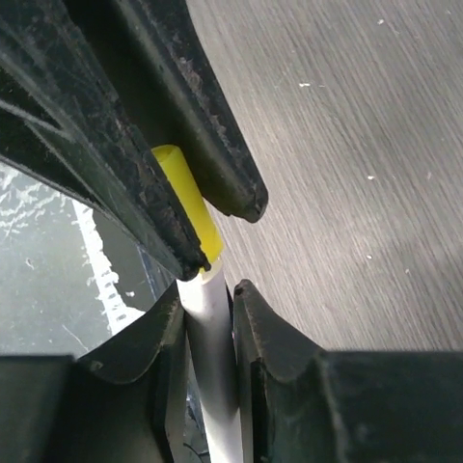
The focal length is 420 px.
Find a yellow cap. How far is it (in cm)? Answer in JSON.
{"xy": [169, 153], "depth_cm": 9.1}
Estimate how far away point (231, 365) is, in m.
0.111
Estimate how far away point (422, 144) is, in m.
0.242
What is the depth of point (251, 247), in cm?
30.7
